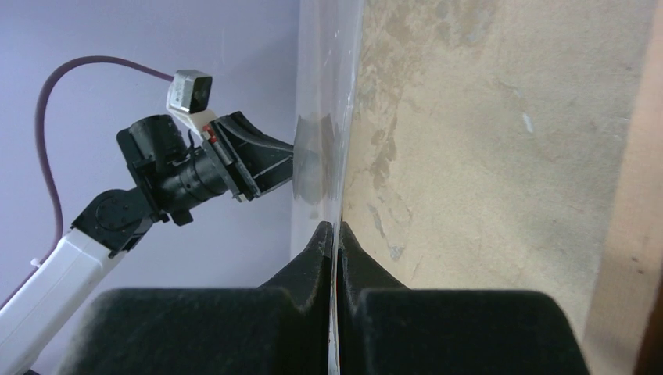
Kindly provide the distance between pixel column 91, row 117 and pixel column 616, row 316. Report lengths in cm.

61.1 centimeters

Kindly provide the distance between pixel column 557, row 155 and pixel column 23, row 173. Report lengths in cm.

65.7 centimeters

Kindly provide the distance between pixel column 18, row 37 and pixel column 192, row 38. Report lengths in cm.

20.9 centimeters

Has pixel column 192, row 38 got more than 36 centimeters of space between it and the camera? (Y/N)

Y

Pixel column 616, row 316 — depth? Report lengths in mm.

It's about 96 millimeters away.

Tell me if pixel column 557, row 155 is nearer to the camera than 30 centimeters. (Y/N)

Y

